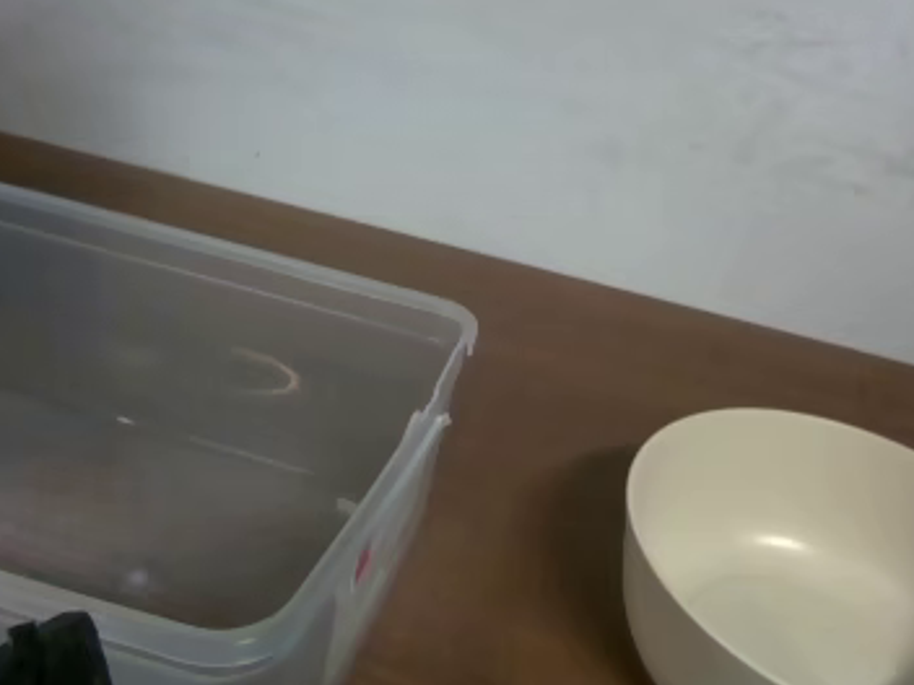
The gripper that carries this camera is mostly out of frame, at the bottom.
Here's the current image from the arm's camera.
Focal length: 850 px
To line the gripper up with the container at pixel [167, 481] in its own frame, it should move 0.152 m to the left and 0.132 m down.
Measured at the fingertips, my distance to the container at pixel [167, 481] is 0.309 m.
